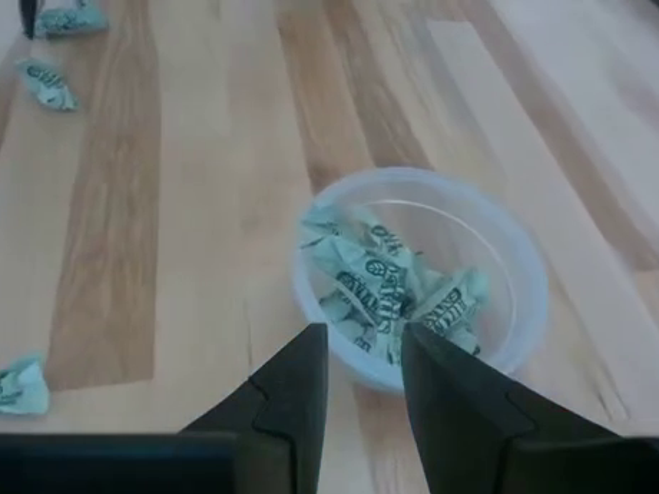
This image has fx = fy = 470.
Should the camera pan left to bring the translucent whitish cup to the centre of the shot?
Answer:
no
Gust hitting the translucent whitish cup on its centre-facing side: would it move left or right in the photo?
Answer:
right
